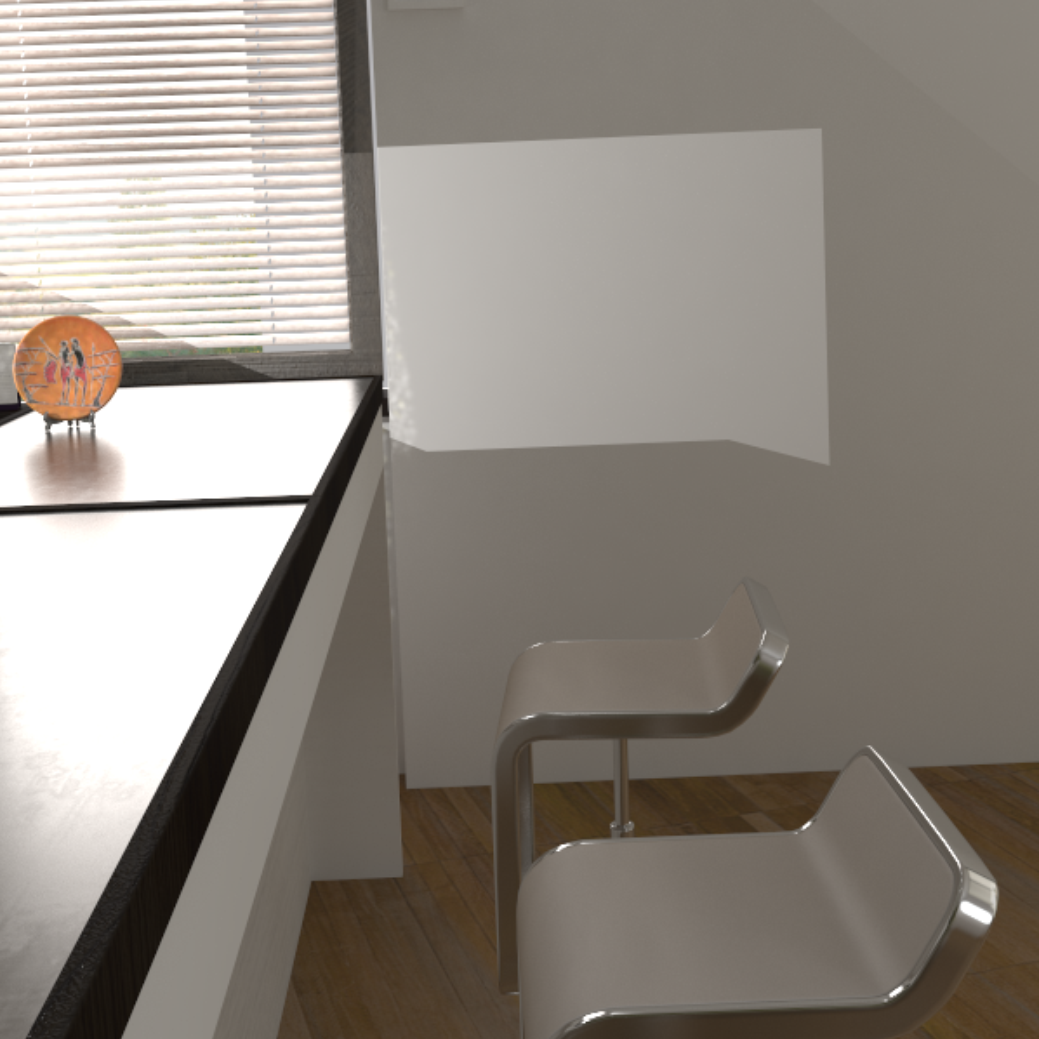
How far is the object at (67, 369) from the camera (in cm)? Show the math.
Edge pixels: (12, 369), (122, 369)
Real size ≈ 18.8 cm
Size in pixels = 122 - 12 = 110 px
Focal length ≈ 1540 px
Depth = focal length · real size / size in pixels = 1540 · 18.8 / 110 = 263.2 cm
